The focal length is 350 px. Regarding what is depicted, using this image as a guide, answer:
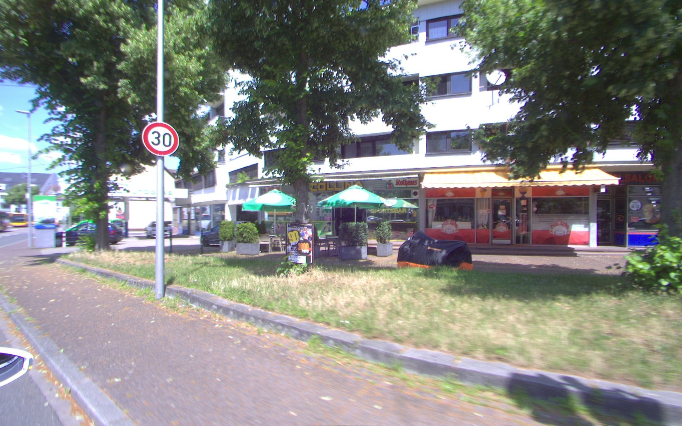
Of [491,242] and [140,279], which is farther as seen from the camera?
[491,242]

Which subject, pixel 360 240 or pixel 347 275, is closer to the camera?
pixel 347 275

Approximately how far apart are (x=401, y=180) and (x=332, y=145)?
26.7 ft

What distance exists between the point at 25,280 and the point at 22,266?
361cm

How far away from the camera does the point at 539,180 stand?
224 inches

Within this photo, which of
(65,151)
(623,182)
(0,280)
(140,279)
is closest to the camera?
(140,279)

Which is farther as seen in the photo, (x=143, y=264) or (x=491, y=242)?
(x=491, y=242)

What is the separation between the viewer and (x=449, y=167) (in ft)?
50.9

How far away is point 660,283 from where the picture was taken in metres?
5.38

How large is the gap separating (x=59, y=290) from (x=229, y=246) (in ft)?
28.5

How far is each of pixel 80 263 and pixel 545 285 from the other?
1266cm

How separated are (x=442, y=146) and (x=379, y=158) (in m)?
3.12

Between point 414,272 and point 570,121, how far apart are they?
14.1 feet

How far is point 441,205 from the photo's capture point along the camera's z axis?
22913 millimetres

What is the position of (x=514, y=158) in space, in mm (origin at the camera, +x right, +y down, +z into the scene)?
(2938, -989, 5914)

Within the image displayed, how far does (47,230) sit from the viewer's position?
21.3 m

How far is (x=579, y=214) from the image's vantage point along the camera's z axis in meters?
16.0

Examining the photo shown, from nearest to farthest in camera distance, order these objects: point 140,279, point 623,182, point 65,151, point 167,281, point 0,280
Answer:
1. point 167,281
2. point 140,279
3. point 0,280
4. point 65,151
5. point 623,182

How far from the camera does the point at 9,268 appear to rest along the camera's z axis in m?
10.8

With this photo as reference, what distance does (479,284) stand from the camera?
6663mm

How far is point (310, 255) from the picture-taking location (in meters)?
7.91

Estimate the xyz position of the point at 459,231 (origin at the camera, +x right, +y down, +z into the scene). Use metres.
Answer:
(5.57, 0.57, 16.54)

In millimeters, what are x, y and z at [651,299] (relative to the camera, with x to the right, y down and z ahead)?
(4576, 1138, 5142)
